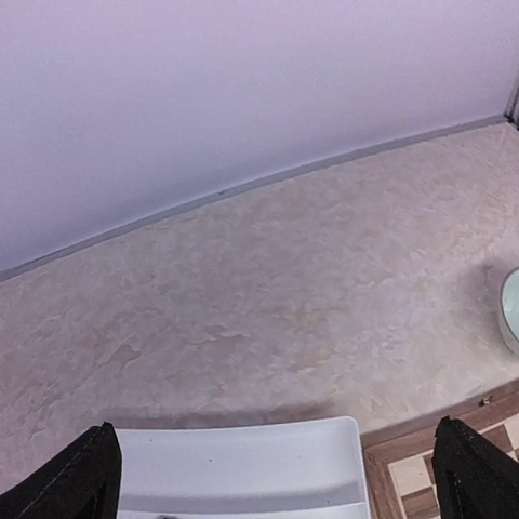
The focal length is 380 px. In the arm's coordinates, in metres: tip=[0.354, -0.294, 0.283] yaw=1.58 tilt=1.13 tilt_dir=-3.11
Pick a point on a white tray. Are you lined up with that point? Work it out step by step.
White tray: at (298, 469)
Spot straight below the gripper: (290, 497)
Gap right in the picture ≈ 0.009 m
Gap up in the picture ≈ 0.027 m
Picture right, in the arm's axes = (cos(yaw), sin(yaw)) = (cos(1.58), sin(1.58)) = (-0.009, 1.000)
Picture up, in the arm's axes = (-sin(yaw), cos(yaw)) = (-1.000, -0.009)
Move = gap right × picture right + gap up × picture up = 0.009 × (-0.009, 1.000) + 0.027 × (-1.000, -0.009) = (-0.027, 0.009) m
New position = tip + move = (0.354, -0.294) + (-0.027, 0.009) = (0.327, -0.285) m
Length of the move = √((-0.027)² + 0.009²) = 0.028 m
Lined up (within 0.02 m)? 0.028 ≥ 0.02, so no
